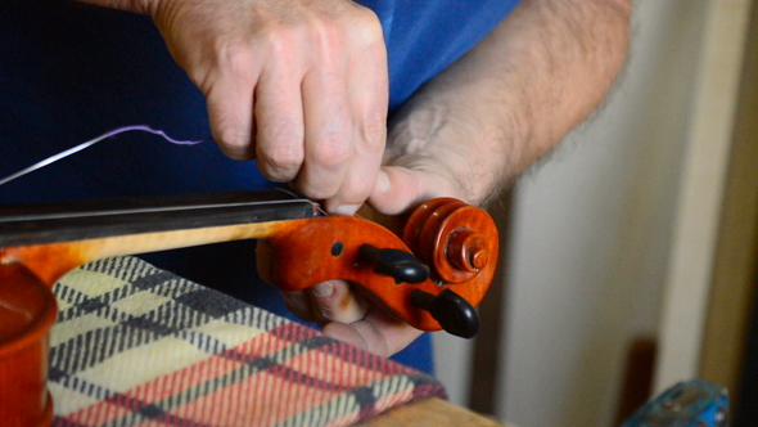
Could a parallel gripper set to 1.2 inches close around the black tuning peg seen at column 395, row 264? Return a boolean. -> true
